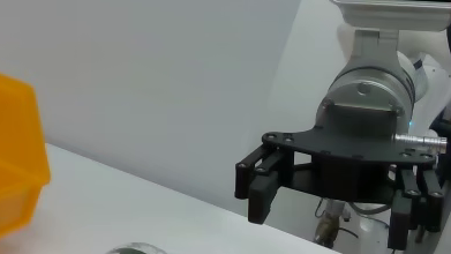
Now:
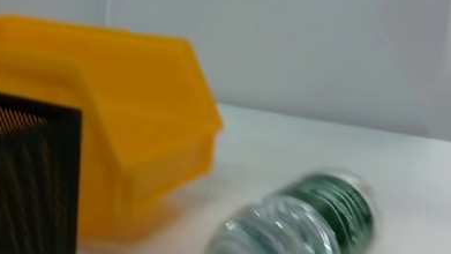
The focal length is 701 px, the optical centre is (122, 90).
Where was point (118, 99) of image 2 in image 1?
out of view
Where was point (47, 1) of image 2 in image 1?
out of view
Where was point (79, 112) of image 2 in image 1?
out of view
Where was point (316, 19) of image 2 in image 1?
[154, 81]
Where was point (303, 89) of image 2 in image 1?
[130, 145]
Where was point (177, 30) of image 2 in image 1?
[20, 63]
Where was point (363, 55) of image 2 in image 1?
[189, 124]
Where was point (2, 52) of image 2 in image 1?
out of view
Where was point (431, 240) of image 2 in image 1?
out of view
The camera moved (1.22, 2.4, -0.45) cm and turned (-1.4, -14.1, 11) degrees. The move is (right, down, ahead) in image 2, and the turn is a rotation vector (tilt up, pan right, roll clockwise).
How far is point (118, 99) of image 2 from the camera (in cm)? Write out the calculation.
Match in image 1: out of view, so can't triangulate
Estimated depth ≈ 54.6 cm
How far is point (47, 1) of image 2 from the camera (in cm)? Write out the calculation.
Match in image 1: out of view, so can't triangulate
Estimated depth ≈ 78.3 cm
